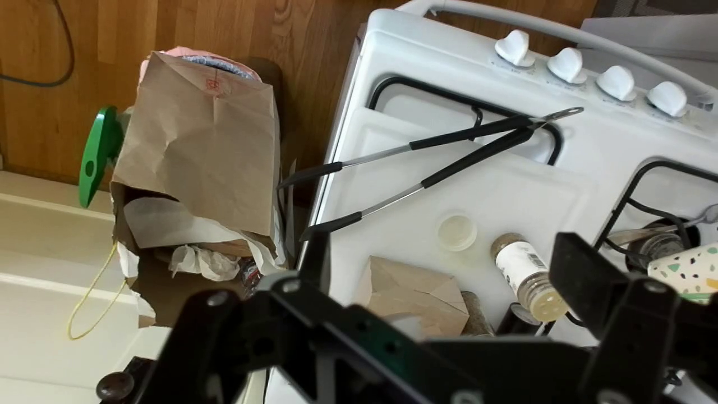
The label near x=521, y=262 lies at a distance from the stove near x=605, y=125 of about 193 mm.
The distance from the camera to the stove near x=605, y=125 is 469 mm.
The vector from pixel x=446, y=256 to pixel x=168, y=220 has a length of 456 mm.
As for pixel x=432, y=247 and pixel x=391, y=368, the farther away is pixel x=432, y=247.
